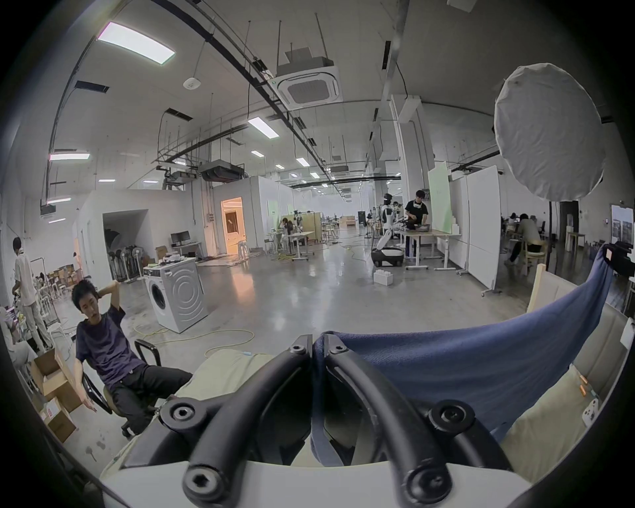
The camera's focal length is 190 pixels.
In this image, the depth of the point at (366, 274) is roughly 354cm.
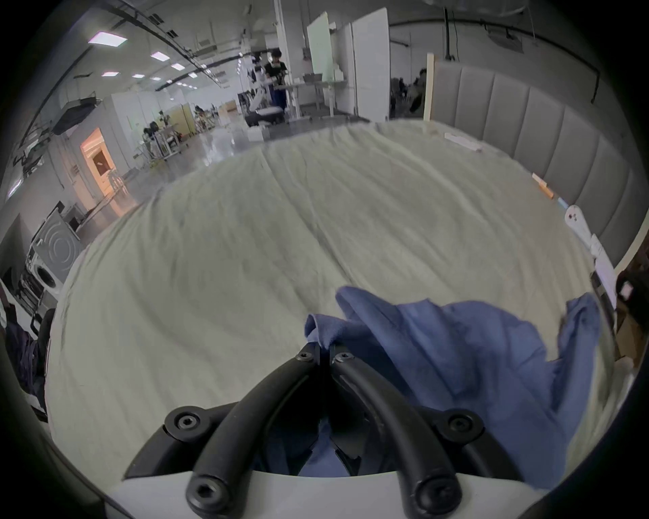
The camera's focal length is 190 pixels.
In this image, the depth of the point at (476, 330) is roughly 14cm.
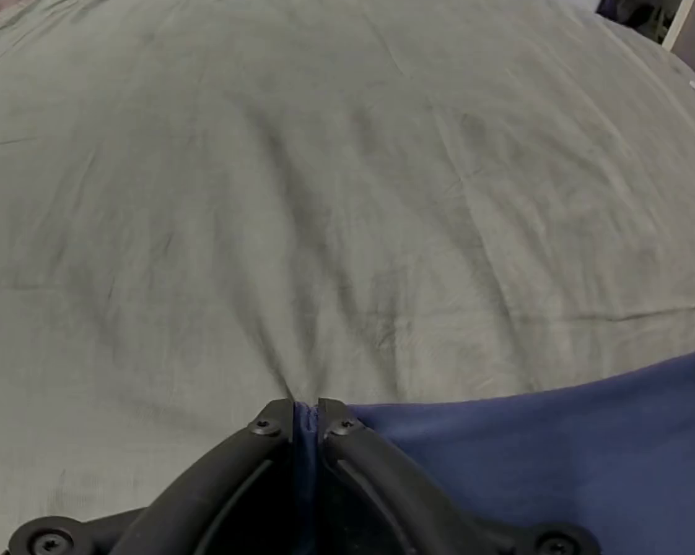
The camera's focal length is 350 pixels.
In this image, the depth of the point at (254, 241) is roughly 15cm.
